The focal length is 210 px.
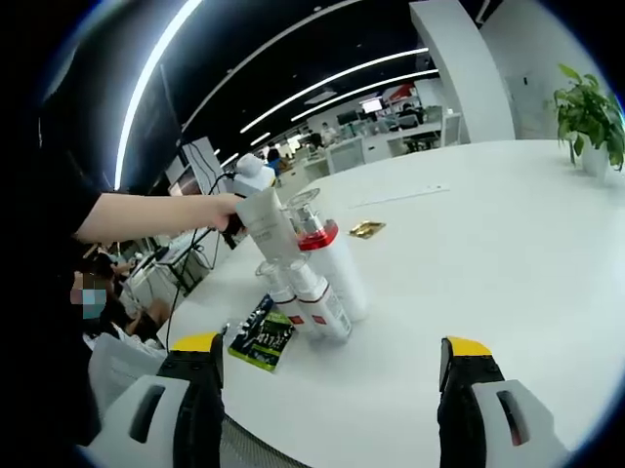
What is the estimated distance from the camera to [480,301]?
0.183m

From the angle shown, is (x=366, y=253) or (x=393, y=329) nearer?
(x=393, y=329)

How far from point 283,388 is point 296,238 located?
7.01 inches

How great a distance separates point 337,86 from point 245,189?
230.96 inches

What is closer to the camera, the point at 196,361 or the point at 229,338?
the point at 196,361

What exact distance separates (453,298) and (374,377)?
0.131 meters

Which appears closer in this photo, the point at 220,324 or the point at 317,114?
the point at 220,324

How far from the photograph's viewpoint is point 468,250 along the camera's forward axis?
0.260 metres

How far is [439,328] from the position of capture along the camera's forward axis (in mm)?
187

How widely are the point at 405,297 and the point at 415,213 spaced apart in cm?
24.2

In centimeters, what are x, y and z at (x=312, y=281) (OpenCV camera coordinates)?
(-1.1, 3.5, 18.8)

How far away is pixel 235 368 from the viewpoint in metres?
0.244

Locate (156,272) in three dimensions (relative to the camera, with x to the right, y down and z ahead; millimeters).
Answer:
(-1490, 261, 1363)

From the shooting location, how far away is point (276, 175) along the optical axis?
291.7 centimetres

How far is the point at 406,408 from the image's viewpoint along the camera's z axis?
0.427ft

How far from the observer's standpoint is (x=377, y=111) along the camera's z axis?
4212mm

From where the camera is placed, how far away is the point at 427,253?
298mm

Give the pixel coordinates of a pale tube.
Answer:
(262, 216)
